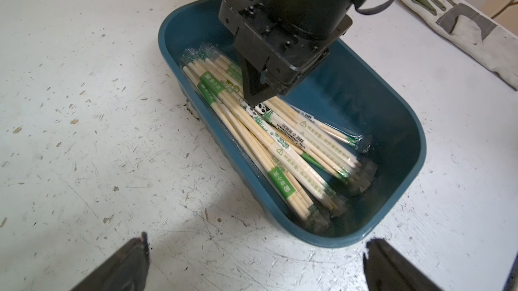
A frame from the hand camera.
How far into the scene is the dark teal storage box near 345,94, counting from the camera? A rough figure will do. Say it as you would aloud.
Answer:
Two hundred sixty-five millimetres.
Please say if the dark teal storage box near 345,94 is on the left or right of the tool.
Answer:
Right.
